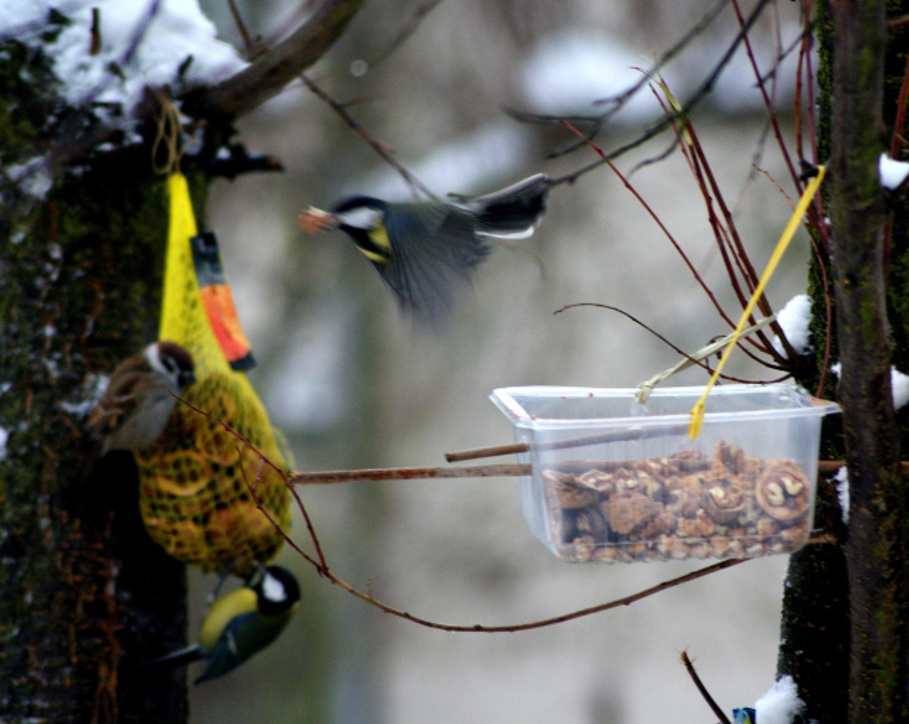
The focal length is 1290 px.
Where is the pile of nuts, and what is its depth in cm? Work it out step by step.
Location: (678, 506)
Endpoints: (549, 512), (810, 503)
Apparent size = √((810 - 549)² + (512 - 503)²) = 261 px
Actual size ≈ 13.7 cm
Depth = focal length × actual size / apparent size = 1290 × 13.7 / 261 = 67.7 cm
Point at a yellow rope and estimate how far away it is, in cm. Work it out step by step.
Location: (758, 292)
Endpoints: (688, 433), (823, 166)
Apparent size = √((823 - 688)² + (433 - 166)²) = 299 px
Actual size ≈ 15.0 cm
Depth = focal length × actual size / apparent size = 1290 × 15.0 / 299 = 64.7 cm
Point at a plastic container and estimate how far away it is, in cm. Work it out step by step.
Location: (667, 472)
Endpoints: (521, 460), (814, 472)
Apparent size = √((814 - 521)² + (472 - 460)²) = 293 px
Actual size ≈ 15.4 cm
Depth = focal length × actual size / apparent size = 1290 × 15.4 / 293 = 67.8 cm
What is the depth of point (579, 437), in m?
0.674
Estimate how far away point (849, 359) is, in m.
0.611
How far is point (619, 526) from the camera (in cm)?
67.2
